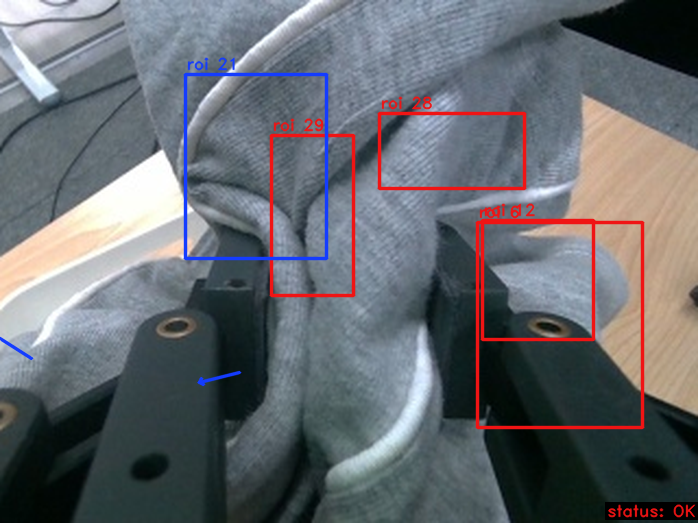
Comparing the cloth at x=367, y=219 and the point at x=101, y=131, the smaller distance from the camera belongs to the cloth at x=367, y=219.
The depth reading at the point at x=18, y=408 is 6cm.
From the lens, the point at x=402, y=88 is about 8cm away.
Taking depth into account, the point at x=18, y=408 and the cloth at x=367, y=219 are 6cm apart.
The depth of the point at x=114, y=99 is 139cm.
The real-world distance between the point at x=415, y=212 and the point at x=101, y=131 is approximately 148cm.
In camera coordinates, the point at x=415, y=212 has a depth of 8cm.
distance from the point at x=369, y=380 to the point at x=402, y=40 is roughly 6cm
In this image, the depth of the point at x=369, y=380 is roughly 8cm.
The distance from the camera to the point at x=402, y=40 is 8cm.
